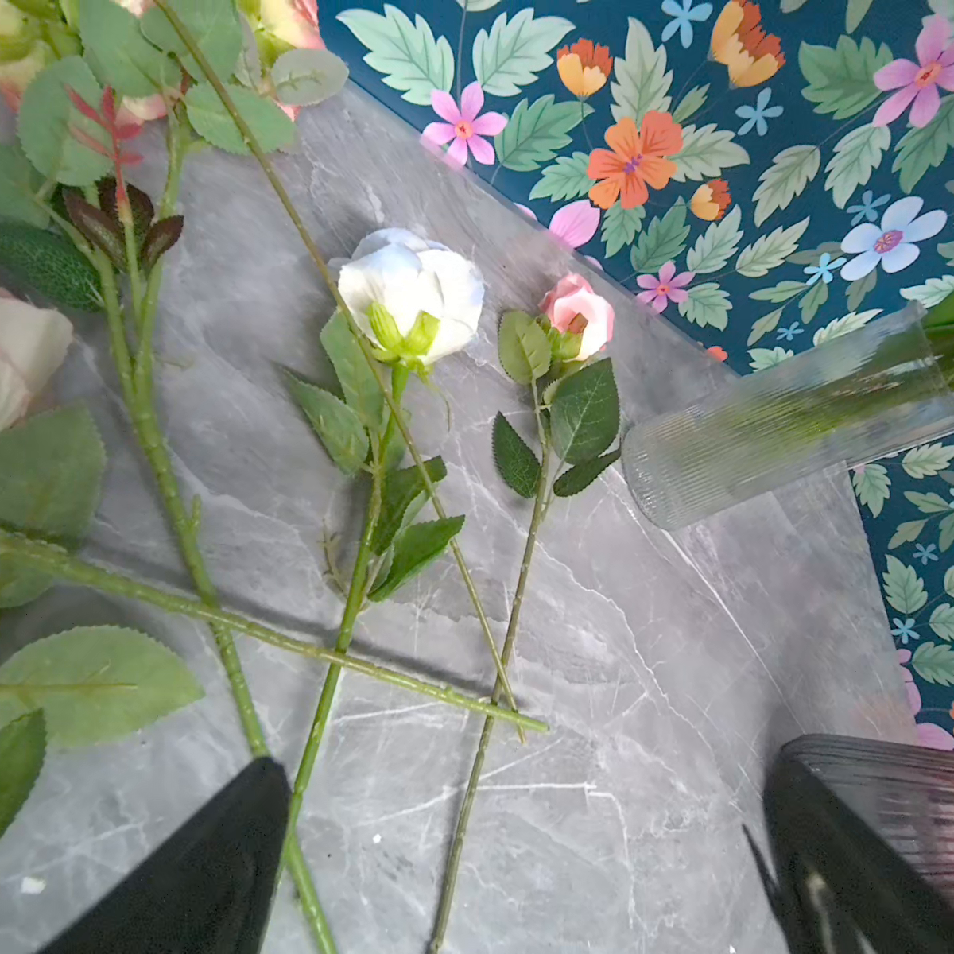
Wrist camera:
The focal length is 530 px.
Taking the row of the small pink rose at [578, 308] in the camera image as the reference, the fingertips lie below it.
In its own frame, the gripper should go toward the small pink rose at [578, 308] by 30 mm right and 21 mm up.
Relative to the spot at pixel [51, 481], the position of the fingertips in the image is lower.
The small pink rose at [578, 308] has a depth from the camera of 369 mm.
